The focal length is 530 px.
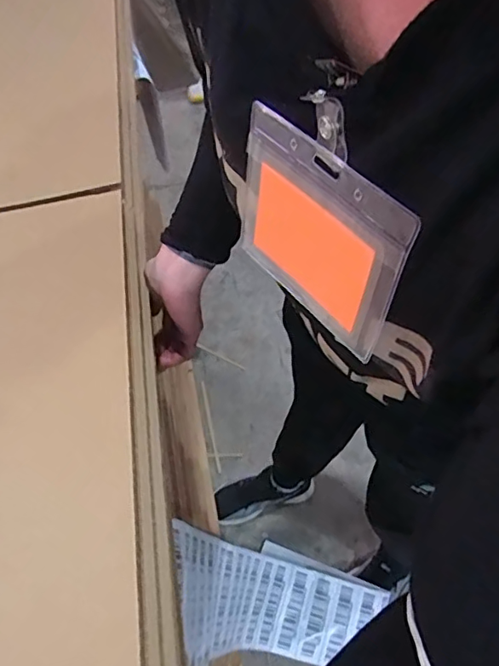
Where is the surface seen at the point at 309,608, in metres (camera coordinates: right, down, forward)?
(0.115, 0.526, 1.017)

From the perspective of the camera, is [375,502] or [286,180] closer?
[286,180]

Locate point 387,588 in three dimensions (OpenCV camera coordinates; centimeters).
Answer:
(28.4, 52.7, 110.0)

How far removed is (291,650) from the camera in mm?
998

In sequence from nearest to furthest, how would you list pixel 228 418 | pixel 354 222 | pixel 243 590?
pixel 354 222
pixel 243 590
pixel 228 418

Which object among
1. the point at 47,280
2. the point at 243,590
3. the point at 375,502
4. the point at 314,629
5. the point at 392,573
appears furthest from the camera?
the point at 392,573

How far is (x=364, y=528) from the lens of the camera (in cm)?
122.4

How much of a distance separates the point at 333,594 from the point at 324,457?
0.854 feet

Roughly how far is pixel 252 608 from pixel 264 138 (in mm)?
912

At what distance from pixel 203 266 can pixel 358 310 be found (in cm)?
31.5

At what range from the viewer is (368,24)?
0.204 meters

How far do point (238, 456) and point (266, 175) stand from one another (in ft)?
3.727

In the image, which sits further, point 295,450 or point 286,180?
point 295,450

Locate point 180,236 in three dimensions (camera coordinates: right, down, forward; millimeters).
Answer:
(-68, -96, 532)

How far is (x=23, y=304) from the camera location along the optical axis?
55.5cm

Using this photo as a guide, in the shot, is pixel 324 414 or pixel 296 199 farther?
pixel 324 414

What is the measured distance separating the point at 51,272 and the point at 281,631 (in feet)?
2.622

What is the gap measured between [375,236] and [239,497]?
107.5 centimetres

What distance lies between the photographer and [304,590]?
1026 millimetres

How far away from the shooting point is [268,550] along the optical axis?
3.885 feet

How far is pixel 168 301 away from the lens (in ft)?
1.824

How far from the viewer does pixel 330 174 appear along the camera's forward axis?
0.710 ft

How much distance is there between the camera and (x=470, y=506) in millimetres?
389
